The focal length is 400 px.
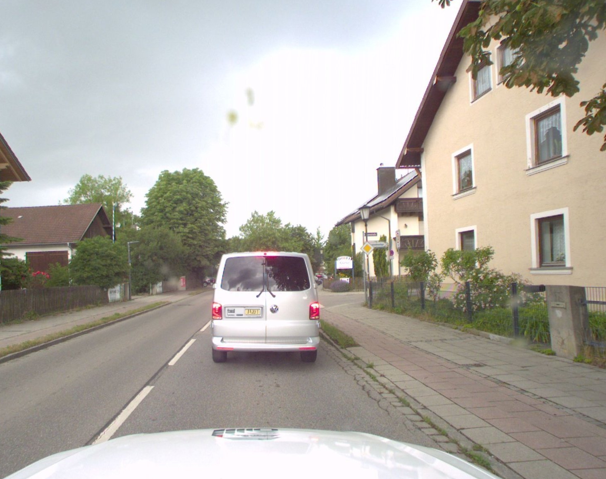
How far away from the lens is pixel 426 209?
18.4 metres

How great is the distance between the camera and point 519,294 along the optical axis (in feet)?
33.6

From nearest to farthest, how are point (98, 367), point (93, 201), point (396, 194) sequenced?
point (98, 367) < point (396, 194) < point (93, 201)

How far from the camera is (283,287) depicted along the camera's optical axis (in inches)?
258

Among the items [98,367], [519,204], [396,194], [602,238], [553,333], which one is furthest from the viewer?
[396,194]

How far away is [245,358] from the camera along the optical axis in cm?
682

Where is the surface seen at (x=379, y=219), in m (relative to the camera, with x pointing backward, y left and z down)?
(-38.89, -6.60, -1.67)

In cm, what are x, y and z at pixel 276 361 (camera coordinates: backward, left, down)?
(-666, 48, 203)

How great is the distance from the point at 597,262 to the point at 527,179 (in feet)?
10.4

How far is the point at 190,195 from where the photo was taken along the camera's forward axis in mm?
45519

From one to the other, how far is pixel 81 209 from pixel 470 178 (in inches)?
1378

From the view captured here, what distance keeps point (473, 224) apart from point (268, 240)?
63.6m

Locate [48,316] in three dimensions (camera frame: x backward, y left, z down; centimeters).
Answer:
(-1398, 977, 287)

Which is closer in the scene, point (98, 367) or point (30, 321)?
point (98, 367)

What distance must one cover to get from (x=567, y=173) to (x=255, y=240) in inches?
2697

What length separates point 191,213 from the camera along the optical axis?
46962mm

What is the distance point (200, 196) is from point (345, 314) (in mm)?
35904

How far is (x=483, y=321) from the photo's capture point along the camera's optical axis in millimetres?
9530

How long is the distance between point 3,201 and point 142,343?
27.6 ft

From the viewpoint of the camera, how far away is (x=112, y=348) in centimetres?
808

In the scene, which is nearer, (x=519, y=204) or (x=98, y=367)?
(x=98, y=367)

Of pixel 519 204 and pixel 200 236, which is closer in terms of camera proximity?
pixel 519 204

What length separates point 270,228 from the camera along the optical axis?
7742 centimetres
